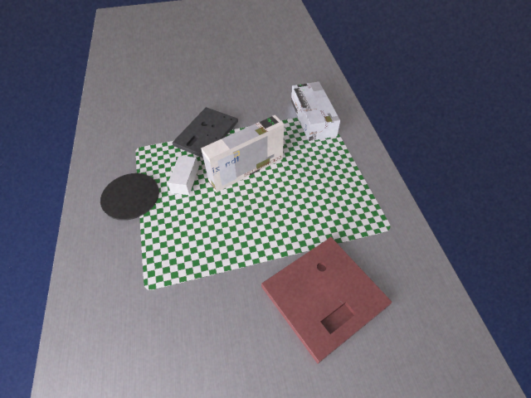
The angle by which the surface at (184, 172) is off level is 0 degrees.
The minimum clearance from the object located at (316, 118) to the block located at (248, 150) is 0.066 m.
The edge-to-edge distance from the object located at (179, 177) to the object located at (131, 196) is 0.020 m.
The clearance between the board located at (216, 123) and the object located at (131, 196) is 0.080 m.
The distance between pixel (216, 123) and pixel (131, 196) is 0.212 m.
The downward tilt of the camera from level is 54 degrees.
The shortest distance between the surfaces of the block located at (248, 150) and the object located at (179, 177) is 0.026 m.
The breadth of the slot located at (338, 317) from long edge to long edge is 0.019 m.
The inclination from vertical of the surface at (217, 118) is 90 degrees.
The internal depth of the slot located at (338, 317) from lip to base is 0.009 m.
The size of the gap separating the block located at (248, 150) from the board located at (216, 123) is 0.048 m.
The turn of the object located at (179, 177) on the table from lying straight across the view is 82 degrees.
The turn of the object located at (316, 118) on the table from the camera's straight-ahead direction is 13 degrees.
